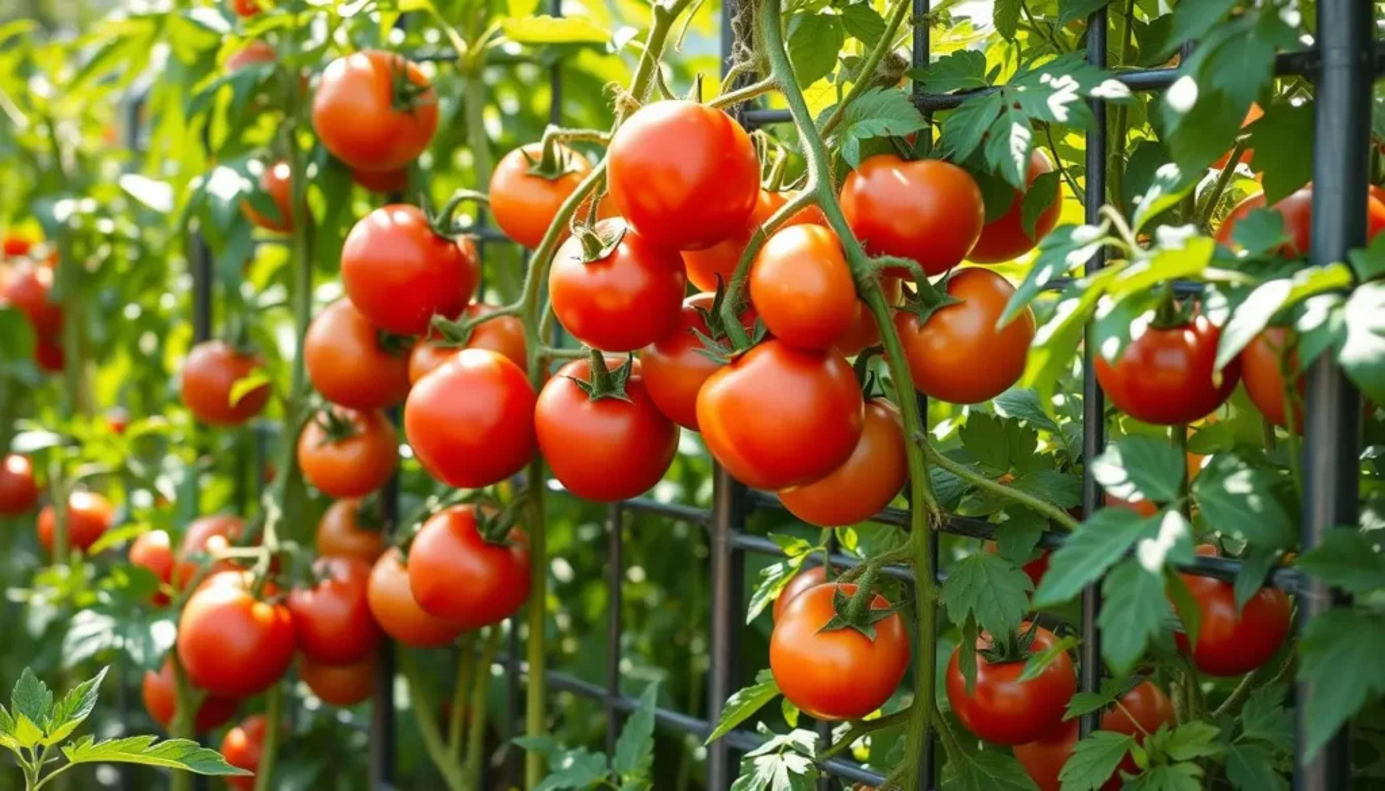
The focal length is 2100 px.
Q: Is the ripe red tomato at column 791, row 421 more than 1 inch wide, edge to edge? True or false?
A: True
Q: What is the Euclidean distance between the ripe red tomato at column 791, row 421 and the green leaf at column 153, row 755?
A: About 12.4 inches
